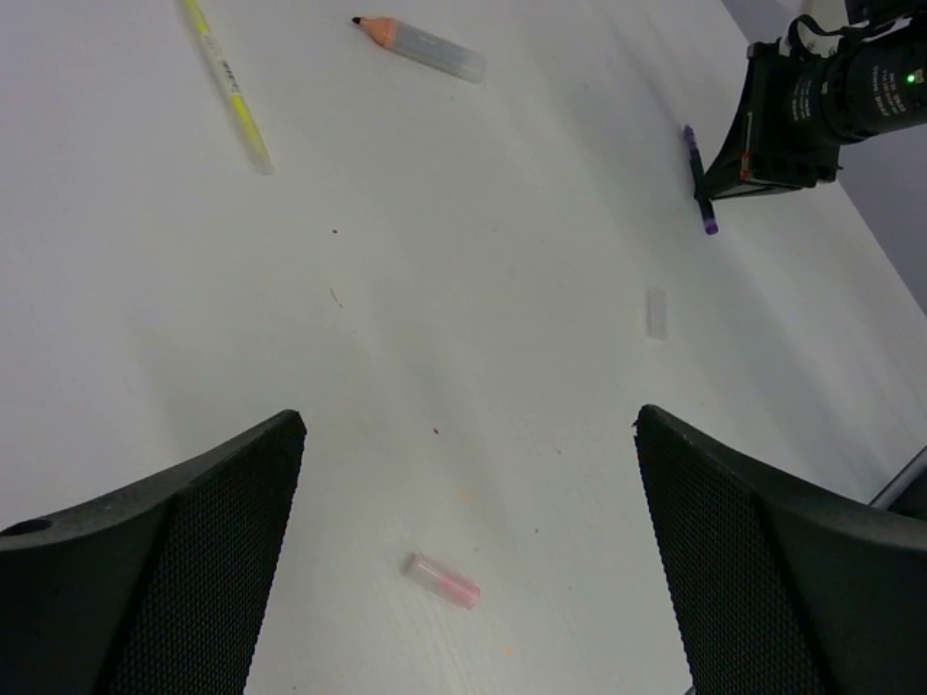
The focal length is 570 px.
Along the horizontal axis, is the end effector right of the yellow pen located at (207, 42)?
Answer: Yes
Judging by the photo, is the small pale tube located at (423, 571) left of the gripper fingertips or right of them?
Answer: left
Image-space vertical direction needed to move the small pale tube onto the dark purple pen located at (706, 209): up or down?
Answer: up
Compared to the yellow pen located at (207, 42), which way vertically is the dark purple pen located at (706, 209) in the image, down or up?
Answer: down
